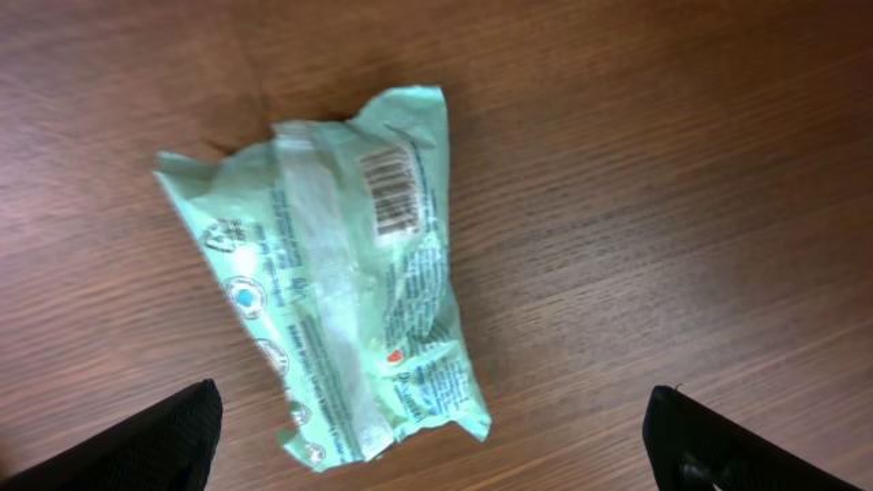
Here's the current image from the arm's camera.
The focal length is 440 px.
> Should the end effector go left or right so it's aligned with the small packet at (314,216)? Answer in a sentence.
Relative to my fingers, the small packet at (314,216) is on my left.
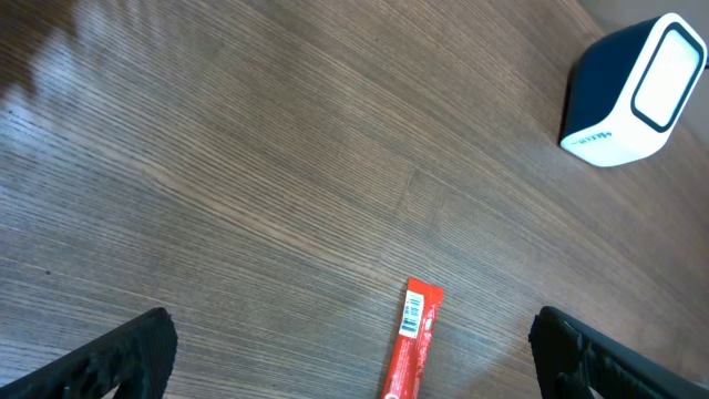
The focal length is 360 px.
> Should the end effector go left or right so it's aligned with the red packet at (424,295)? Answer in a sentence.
Relative to my fingers, the red packet at (424,295) is on my right.
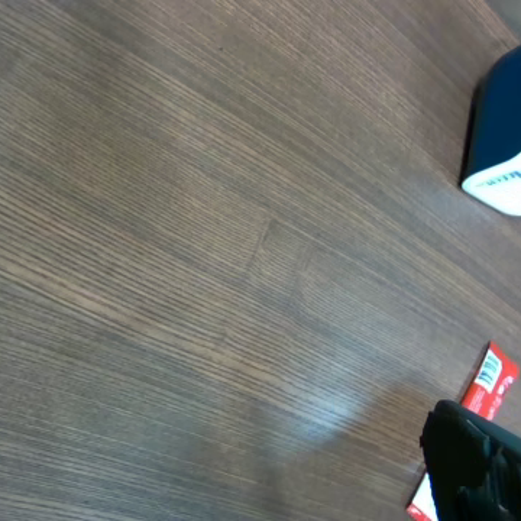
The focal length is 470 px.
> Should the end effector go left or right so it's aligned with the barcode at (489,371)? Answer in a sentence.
Relative to my fingers, the barcode at (489,371) is on my right.
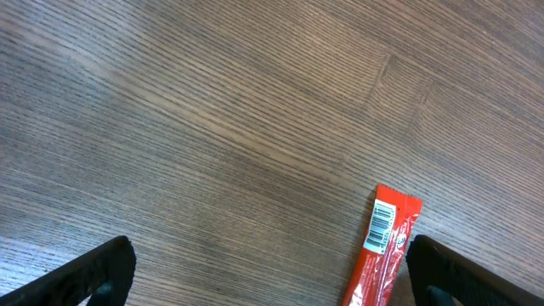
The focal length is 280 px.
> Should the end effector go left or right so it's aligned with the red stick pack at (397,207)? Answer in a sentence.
Relative to my fingers, the red stick pack at (397,207) is on my right.
